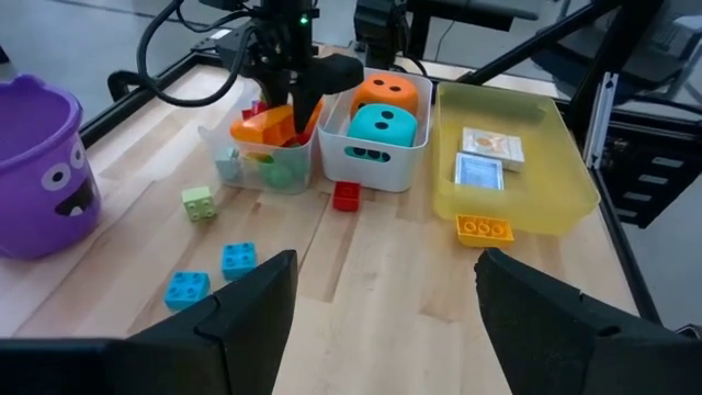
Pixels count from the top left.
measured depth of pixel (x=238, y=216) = 43.4 cm
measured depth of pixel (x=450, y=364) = 32.5 cm
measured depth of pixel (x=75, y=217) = 36.6 cm
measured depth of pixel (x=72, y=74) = 205.7 cm
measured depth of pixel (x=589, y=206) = 39.6 cm
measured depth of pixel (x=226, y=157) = 44.4 cm
